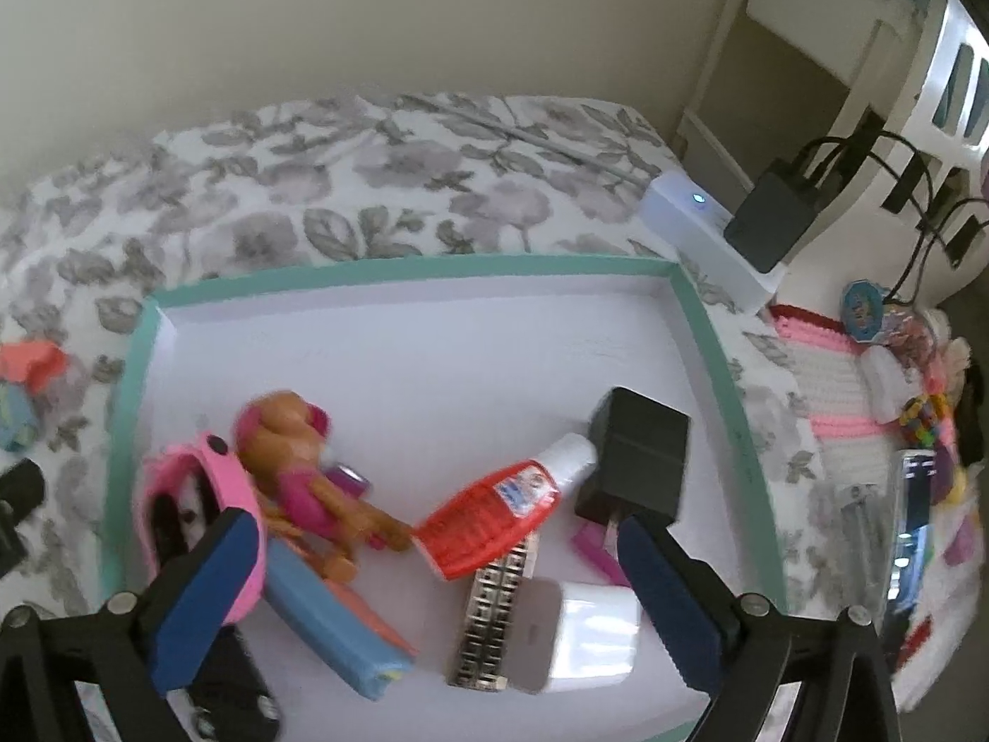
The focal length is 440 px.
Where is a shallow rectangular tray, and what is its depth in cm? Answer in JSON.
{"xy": [714, 356], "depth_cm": 19.2}
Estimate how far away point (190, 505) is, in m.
0.14
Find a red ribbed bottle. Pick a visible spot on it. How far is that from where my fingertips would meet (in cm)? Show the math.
Where the fingertips would meet: pixel (437, 504), depth ~ 12.9 cm
Red ribbed bottle: pixel (490, 516), depth ~ 14.1 cm
Forward = object depth - fingertip depth = 14.1 - 12.9 = 1.2 cm
Right of the fingertips ~ 1.8 cm
Down from the fingertips ~ 0.8 cm
Distance = sqrt(forward**2 + right**2 + down**2) = sqrt(1.2**2 + 1.8**2 + 0.8**2) = 2.3 cm
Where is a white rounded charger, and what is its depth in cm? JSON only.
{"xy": [596, 636], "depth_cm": 12.4}
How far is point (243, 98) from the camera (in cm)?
33.8
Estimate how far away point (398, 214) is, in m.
0.25
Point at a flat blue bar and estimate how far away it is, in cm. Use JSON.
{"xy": [328, 629], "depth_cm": 11.9}
